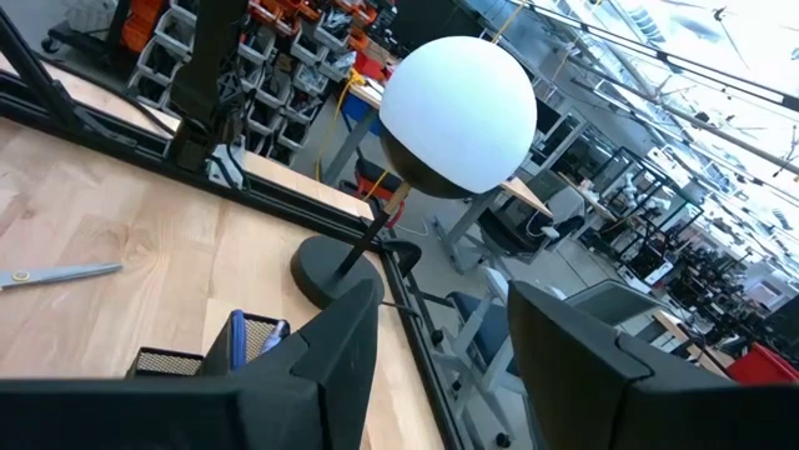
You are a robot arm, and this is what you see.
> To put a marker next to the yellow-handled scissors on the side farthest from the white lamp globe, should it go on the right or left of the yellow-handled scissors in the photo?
left
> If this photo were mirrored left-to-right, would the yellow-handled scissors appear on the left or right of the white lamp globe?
right
